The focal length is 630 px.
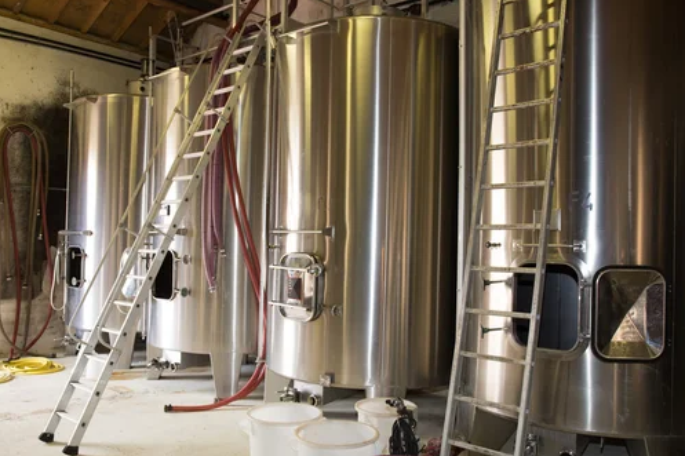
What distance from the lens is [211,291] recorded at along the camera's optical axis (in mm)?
5030

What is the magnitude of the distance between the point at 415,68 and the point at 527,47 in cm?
96

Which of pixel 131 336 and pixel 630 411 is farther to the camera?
pixel 131 336

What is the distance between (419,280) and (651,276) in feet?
4.65

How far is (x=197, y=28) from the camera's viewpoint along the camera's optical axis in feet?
26.5

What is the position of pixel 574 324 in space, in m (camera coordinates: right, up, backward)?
(1.50, -0.63, -4.05)

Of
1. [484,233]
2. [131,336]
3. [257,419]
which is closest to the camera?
[257,419]

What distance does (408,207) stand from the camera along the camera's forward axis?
3.99 metres

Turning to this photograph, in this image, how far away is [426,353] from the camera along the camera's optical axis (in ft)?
13.0

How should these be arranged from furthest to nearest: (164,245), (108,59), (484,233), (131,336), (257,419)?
1. (108,59)
2. (131,336)
3. (164,245)
4. (484,233)
5. (257,419)

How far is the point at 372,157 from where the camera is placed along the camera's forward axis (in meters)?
3.99

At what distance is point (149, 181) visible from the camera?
5833mm

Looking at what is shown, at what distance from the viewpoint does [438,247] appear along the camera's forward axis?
407 centimetres

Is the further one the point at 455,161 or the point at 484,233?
the point at 455,161

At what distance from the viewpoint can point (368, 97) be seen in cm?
402

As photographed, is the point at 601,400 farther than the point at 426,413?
No

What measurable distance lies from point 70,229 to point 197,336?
2.47m

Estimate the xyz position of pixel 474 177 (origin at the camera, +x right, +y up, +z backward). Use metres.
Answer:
(0.74, 0.28, -3.49)

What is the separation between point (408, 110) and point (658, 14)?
1.51m

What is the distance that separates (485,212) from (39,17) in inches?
233

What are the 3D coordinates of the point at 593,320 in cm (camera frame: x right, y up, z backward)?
(119, -44, -296)

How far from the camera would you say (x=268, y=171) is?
467 centimetres

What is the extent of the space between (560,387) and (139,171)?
461 cm
